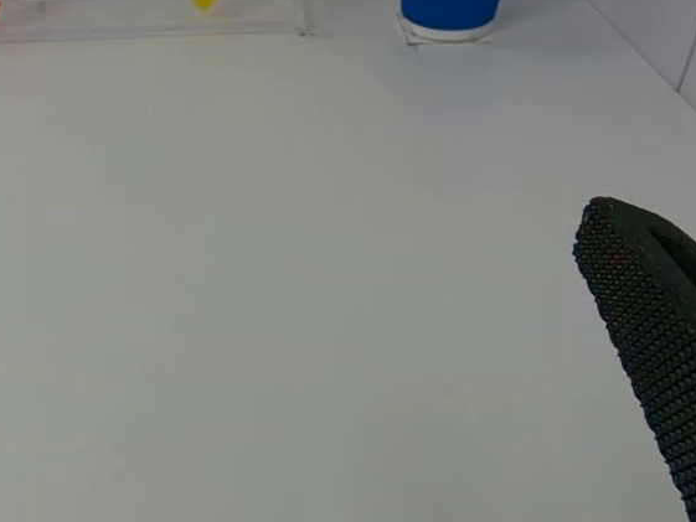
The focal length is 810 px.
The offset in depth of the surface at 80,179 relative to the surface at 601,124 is -6.8 centimetres.
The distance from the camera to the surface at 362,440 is 26.9 centimetres.
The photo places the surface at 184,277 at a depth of 32.8 centimetres.
